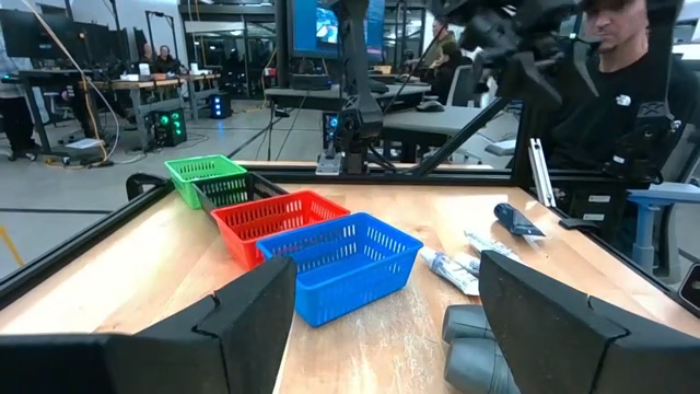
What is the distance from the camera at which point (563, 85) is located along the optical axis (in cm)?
43.8

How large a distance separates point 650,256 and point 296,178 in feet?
2.67

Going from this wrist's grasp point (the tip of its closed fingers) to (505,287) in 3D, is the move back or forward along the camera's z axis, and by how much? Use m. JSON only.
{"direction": "back", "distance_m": 0.021}

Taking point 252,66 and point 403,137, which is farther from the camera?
point 252,66

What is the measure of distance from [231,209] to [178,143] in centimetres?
396.2

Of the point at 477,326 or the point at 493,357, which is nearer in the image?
the point at 493,357

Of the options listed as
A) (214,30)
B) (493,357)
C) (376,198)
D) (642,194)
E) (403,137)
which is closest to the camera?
(493,357)

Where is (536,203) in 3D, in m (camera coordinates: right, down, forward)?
(0.347, 0.004, 0.667)

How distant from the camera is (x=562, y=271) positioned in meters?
0.44

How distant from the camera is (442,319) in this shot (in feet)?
1.16

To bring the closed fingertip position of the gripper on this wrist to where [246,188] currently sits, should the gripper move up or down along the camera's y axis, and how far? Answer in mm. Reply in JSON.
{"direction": "up", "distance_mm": 41}

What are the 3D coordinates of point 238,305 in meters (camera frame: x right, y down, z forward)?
(-0.022, 0.021, 0.069)

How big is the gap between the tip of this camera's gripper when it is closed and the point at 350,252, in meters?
0.35

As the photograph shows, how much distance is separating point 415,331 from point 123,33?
4311 millimetres

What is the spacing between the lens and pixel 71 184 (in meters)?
3.00

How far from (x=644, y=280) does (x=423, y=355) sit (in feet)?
1.02

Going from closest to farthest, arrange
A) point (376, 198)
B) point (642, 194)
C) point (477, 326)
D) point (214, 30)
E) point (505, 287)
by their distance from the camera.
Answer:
point (505, 287) < point (477, 326) < point (376, 198) < point (642, 194) < point (214, 30)

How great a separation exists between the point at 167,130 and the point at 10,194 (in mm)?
1464

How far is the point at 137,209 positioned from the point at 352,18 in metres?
0.51

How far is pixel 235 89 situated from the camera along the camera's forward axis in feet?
14.36

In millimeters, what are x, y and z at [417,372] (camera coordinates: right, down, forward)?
(53, 141, 290)

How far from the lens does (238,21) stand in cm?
412.5

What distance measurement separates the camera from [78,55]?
3188 mm

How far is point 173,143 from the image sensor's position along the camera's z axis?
12.822 feet

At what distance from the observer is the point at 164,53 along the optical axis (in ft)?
12.27

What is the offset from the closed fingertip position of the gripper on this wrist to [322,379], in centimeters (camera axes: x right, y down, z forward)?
(-3.5, 12.4, 17.4)

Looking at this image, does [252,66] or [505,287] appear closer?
[505,287]
